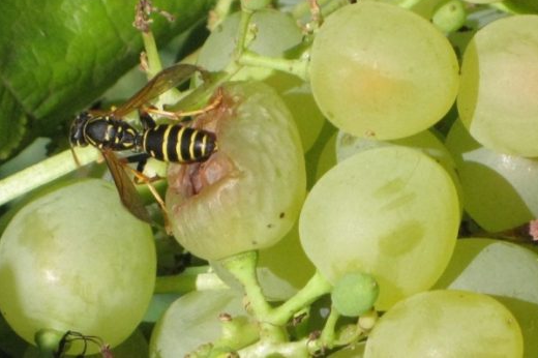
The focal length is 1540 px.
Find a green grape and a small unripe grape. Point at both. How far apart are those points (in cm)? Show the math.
Green grape: pixel (240, 177), depth ≈ 16.2 cm
Small unripe grape: pixel (354, 294), depth ≈ 15.3 cm
Difference across the image ≈ 1.6 cm
Depth difference = 16.2 - 15.3 = 0.9 cm
Total distance = √(difference across the image² + depth difference²) = √(1.6² + 0.9²) = 1.8 cm
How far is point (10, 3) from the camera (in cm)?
20.5
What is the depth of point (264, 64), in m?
0.17
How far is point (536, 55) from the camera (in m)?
0.16
